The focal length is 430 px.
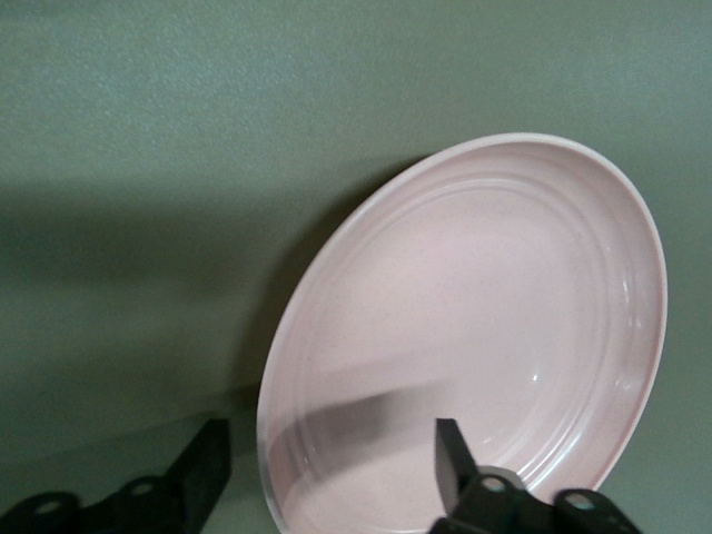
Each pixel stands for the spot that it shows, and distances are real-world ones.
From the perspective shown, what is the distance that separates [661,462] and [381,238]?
10.58 inches

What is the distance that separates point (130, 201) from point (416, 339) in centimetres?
11.6

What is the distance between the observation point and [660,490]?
29.2 cm

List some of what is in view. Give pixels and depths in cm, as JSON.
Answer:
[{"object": "pink plate", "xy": [478, 312], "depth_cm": 18.9}]

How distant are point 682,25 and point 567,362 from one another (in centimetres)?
16.9

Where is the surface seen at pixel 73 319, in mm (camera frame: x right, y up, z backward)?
(-86, -15, -129)

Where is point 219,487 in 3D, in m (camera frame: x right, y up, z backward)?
(-0.048, -0.074, -0.146)

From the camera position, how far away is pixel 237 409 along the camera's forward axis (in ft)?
0.51

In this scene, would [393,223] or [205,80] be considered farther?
[393,223]

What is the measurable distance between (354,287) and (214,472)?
3.06 inches

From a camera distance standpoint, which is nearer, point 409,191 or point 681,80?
point 409,191

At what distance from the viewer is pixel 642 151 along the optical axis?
0.21 m

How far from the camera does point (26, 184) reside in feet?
0.38

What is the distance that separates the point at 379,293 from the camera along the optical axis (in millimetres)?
166

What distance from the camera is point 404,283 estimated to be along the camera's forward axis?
16.9 centimetres

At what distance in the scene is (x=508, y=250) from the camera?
0.614ft

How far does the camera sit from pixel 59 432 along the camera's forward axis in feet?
0.44

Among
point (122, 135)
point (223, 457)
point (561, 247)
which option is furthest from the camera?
point (561, 247)
